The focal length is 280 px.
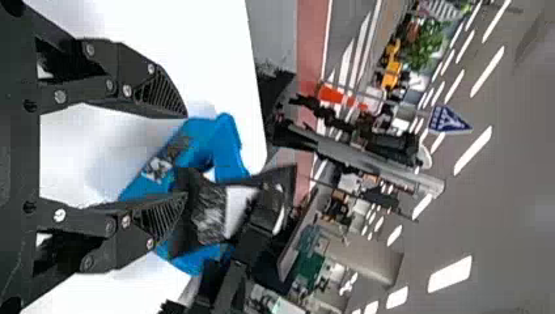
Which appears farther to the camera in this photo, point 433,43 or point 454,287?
point 433,43

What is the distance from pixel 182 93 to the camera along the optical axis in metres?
0.462

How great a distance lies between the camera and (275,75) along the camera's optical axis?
6.962 feet

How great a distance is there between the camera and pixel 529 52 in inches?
177.90

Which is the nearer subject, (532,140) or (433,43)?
(532,140)

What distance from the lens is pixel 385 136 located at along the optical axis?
1837mm

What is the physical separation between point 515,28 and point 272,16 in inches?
239.95

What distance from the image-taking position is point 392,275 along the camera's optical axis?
6566mm

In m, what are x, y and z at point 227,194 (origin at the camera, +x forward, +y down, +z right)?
(0.324, 0.044, -0.058)

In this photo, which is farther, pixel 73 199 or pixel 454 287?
pixel 454 287

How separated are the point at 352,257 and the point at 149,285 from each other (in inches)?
286.80

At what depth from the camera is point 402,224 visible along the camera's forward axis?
7.427 m

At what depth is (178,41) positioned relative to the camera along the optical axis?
1.351 feet

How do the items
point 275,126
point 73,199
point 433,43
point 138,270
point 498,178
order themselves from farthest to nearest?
point 433,43
point 498,178
point 275,126
point 138,270
point 73,199

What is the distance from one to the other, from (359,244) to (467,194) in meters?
3.387

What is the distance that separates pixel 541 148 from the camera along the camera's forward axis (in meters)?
3.172

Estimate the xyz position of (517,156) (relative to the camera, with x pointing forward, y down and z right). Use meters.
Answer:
(3.607, 0.005, 3.087)

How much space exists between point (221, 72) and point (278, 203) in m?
0.337

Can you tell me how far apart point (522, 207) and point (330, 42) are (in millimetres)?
2967

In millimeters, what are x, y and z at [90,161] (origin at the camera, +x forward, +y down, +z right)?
(359, 7, -238)

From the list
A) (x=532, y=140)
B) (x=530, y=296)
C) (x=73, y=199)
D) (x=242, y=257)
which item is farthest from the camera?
(x=532, y=140)

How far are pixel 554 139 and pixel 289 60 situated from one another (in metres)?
2.936

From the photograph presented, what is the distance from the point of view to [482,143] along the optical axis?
15.930 feet
